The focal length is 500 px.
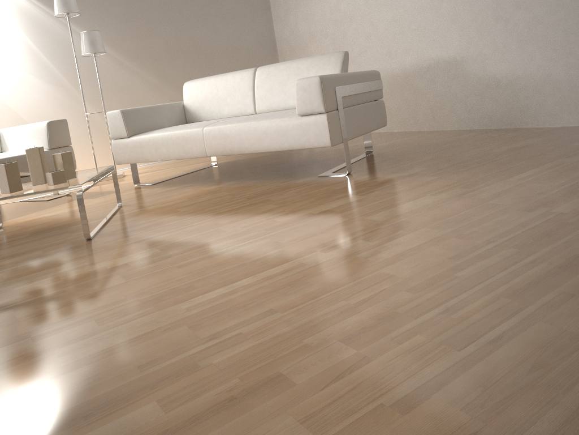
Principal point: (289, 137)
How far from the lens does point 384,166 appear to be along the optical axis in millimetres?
2921

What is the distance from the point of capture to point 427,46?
422 centimetres

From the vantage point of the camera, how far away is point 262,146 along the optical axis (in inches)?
114

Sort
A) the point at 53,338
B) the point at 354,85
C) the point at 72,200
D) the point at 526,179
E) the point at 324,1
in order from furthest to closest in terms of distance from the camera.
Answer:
the point at 324,1, the point at 72,200, the point at 354,85, the point at 526,179, the point at 53,338

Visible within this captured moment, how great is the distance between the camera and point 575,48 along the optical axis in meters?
3.24

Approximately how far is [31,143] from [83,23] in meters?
1.68

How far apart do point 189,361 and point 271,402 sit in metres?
0.25

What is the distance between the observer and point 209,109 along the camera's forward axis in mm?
3852

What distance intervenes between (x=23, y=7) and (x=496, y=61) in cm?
415

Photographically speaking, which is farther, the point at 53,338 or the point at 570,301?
the point at 53,338

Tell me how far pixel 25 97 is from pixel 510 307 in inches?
183

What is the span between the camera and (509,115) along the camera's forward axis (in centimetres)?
371

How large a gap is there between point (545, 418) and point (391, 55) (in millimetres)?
4086

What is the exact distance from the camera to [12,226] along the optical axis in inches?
112

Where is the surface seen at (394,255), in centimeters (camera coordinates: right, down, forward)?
(30, 34, 143)

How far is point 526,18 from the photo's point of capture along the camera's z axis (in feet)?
11.4

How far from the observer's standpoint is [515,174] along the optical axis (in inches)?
86.4

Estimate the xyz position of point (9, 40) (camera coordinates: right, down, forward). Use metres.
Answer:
(-2.54, -0.89, 4.51)

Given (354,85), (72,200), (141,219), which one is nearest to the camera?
(141,219)

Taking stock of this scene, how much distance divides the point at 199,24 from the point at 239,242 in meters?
4.16

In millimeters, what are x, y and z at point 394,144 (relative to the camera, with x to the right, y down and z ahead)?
(805, 50, 3798)

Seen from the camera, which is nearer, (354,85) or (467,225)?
(467,225)

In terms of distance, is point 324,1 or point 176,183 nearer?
point 176,183
